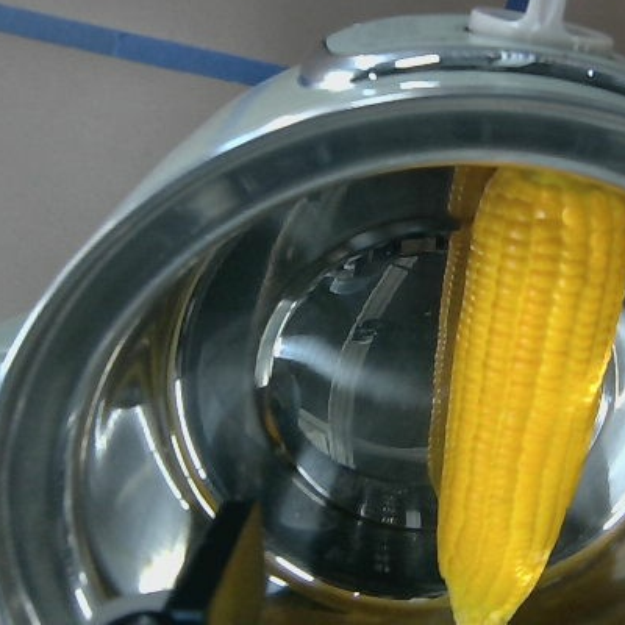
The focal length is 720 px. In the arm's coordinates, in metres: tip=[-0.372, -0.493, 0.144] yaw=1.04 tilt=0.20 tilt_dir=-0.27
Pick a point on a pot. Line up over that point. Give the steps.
Pot: pixel (288, 282)
Spot straight below the gripper: (447, 367)
Error right in the picture: about -0.052 m
Error up in the picture: about 0.020 m
Picture right, in the arm's axes = (cos(yaw), sin(yaw)) = (cos(1.04), sin(1.04)) = (0.506, 0.862)
Picture up, in the arm's axes = (-sin(yaw), cos(yaw)) = (-0.862, 0.506)
Move = error right * picture right + error up * picture up = -0.052 * (0.506, 0.862) + 0.020 * (-0.862, 0.506) = (-0.044, -0.035) m
Target = tip + move = (-0.372, -0.493) + (-0.044, -0.035) = (-0.416, -0.528) m
Length of the move = sqrt((-0.044)^2 + (-0.035)^2) = 0.056 m
Lined up before the move (within 0.02 m)? 0.056 >= 0.02, so no
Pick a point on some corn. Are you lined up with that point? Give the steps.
Corn: pixel (552, 235)
Spot straight below the gripper: (447, 367)
Error right in the picture: about 0.025 m
Error up in the picture: about 0.050 m
Picture right, in the arm's axes = (cos(yaw), sin(yaw)) = (cos(1.04), sin(1.04)) = (0.506, 0.862)
Picture up, in the arm's axes = (-sin(yaw), cos(yaw)) = (-0.862, 0.506)
Move = error right * picture right + error up * picture up = 0.025 * (0.506, 0.862) + 0.050 * (-0.862, 0.506) = (-0.030, 0.047) m
Target = tip + move = (-0.372, -0.493) + (-0.030, 0.047) = (-0.402, -0.446) m
Length of the move = sqrt((-0.030)^2 + 0.047^2) = 0.056 m
Lined up (within 0.02 m)? 0.056 >= 0.02, so no
